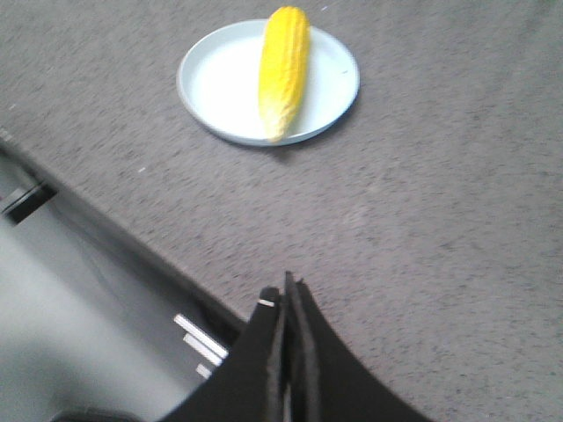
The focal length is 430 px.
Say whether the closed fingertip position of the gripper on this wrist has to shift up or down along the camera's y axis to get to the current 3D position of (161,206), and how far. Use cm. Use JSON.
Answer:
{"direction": "up", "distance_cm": 2.7}

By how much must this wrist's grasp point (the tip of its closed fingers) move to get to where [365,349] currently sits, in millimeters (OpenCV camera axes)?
(59, 74, 193)

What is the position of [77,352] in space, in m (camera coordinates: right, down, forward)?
(-0.532, 0.403, 1.157)

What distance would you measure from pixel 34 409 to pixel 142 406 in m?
0.26

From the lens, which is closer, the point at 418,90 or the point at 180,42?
the point at 418,90

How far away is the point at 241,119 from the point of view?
431mm

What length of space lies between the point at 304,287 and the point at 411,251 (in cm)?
26.7

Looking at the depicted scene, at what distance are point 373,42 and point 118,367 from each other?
1.03 m

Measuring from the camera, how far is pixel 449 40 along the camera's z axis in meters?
0.52

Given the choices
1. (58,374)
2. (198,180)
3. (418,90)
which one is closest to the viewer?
(198,180)

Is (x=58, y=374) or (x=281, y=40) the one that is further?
(x=58, y=374)

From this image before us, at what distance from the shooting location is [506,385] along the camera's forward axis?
29.9 centimetres

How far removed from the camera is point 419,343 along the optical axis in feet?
1.03

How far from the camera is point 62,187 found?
399 mm

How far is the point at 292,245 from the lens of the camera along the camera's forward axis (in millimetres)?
356

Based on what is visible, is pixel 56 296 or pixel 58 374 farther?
pixel 56 296

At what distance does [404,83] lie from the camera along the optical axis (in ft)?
1.56

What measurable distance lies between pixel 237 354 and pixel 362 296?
265 millimetres

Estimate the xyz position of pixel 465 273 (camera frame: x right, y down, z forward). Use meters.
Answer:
(0.148, 0.058, 0.346)

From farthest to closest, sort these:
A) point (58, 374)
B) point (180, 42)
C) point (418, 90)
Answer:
point (58, 374) > point (180, 42) > point (418, 90)

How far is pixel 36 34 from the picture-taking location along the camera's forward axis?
1.649 feet

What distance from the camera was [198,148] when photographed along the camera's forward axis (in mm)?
413

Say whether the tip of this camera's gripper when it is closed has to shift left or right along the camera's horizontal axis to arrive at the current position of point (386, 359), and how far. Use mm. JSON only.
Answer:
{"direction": "right", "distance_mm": 73}

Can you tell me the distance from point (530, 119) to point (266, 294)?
1.451 ft

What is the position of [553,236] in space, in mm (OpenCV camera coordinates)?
(232, 30, 368)

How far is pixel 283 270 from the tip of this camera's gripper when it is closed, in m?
0.23

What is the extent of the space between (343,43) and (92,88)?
0.28m
